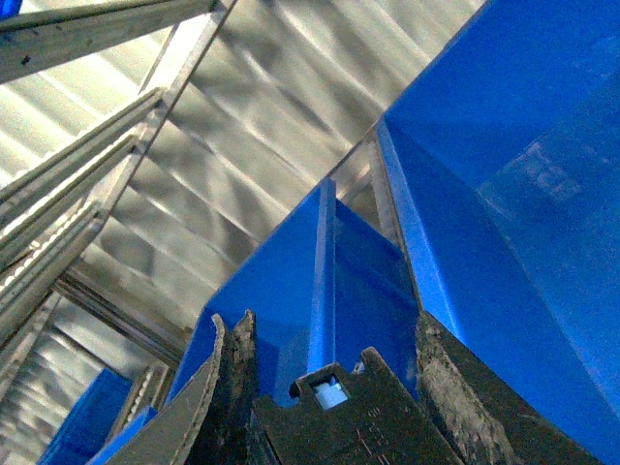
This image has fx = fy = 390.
The surface at (111, 207) has a depth from the camera of 1024mm.
The image puts the surface at (426, 72) at a depth of 450mm.
The extra depth of the surface at (287, 175) over the surface at (321, 408) is 934mm.
Of the surface at (505, 236) and the surface at (387, 71), the more remote from the camera is the surface at (387, 71).
Seen from the camera, the surface at (266, 184) lies at a depth of 1022mm.
